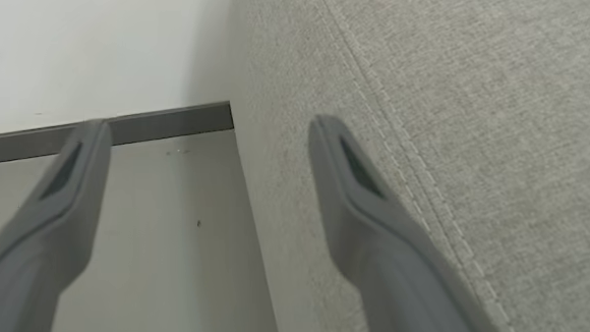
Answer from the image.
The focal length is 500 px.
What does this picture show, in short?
It shows a gripper's two grey fingers next to a fabric-covered piece of furniture, with a light floor and a white wall with a dark baseboard beyond.
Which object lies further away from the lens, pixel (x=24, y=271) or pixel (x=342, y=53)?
pixel (x=342, y=53)
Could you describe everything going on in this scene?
Two grey gripper fingers reach into view from the bottom, over a pale floor and beside a large piece of grey-beige fabric upholstery with a stitched seam. Behind them, a white wall meets the floor along a dark grey baseboard. A few tiny dark specks lie on the floor.
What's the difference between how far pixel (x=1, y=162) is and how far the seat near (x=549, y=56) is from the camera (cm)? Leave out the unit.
38.5
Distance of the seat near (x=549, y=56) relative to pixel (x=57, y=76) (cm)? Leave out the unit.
46.5
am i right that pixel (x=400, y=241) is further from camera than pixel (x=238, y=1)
no
